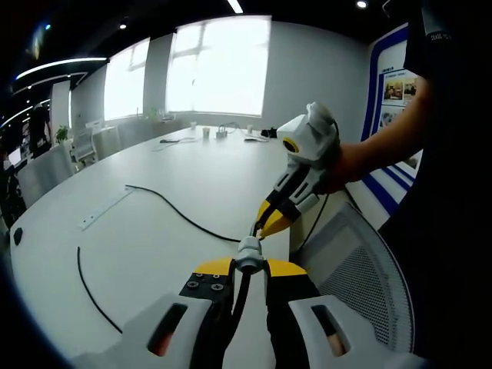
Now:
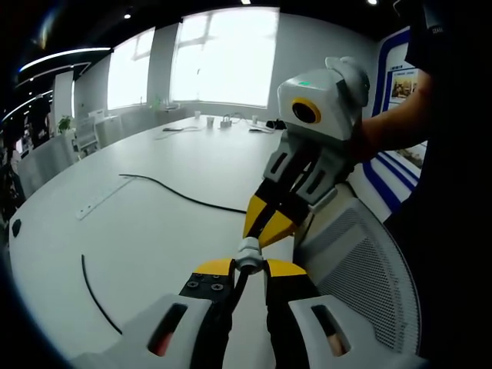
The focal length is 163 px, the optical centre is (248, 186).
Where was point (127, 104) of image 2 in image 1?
[124, 115]
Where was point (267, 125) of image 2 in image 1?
[262, 134]
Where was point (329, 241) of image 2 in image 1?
[323, 245]
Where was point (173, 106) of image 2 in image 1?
[169, 117]
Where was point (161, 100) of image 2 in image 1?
[157, 111]
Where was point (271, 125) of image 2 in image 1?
[266, 134]
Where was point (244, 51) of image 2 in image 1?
[237, 61]
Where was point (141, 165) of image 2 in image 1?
[140, 177]
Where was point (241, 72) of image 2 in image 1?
[235, 82]
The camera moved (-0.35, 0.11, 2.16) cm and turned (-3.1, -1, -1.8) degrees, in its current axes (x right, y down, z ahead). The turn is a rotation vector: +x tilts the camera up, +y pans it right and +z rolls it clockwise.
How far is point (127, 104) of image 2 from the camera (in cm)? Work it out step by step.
Match in image 1: (124, 115)
Lens distortion: too large to triangulate
Depth ≈ 269.3 cm
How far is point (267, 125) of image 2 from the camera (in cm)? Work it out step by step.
Match in image 1: (262, 134)
Lens distortion: small
Without the rotation = (262, 134) rotated by (3.1, 1, 1.8) degrees = (267, 125)
Shift in x = 267 - 267 = 0 px, too small to triangulate
Depth ≈ 160.4 cm
